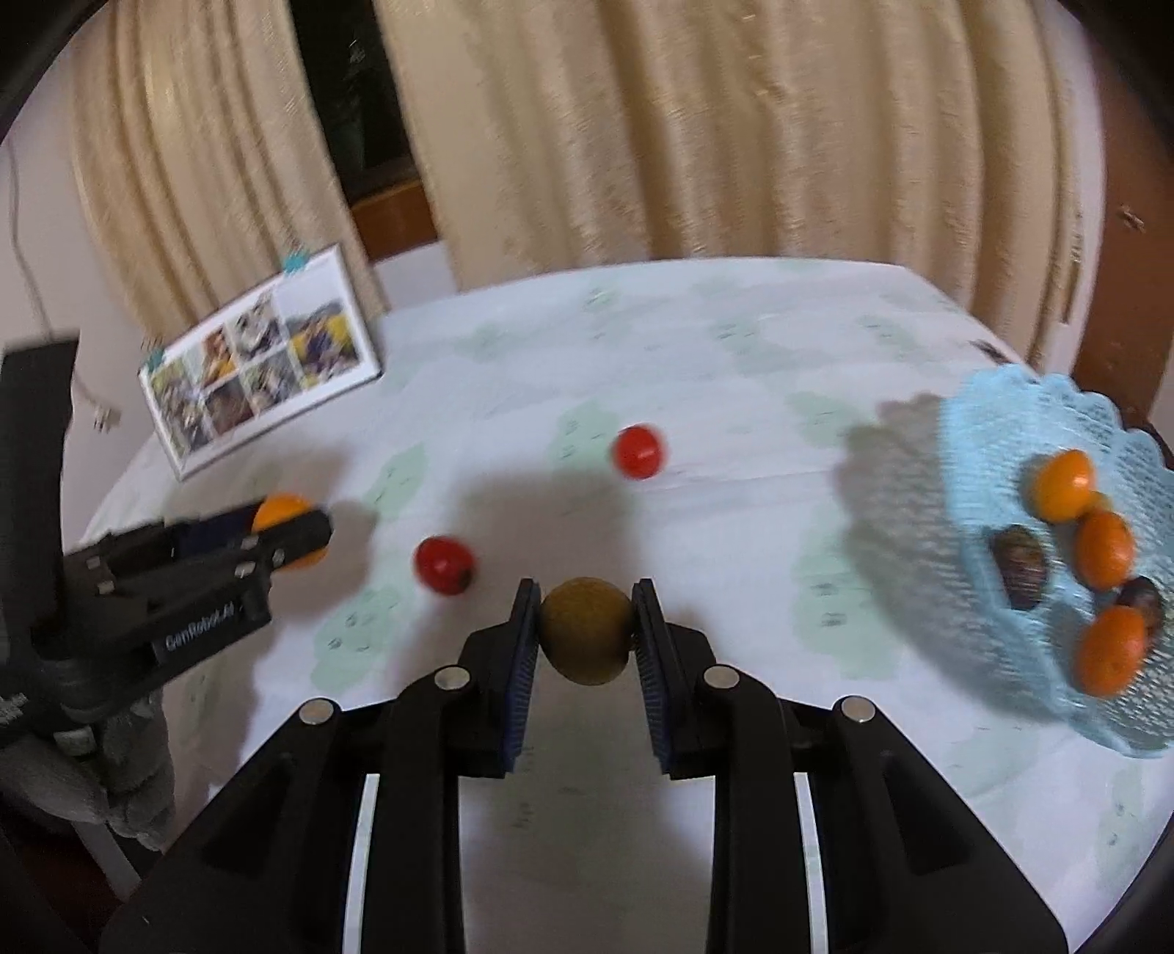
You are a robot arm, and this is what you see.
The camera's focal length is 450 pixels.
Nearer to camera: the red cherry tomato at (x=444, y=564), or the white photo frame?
red cherry tomato
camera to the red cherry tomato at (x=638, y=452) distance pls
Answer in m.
0.221
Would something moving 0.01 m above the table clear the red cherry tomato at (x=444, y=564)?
No.
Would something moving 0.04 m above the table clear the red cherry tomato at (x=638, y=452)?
Yes.
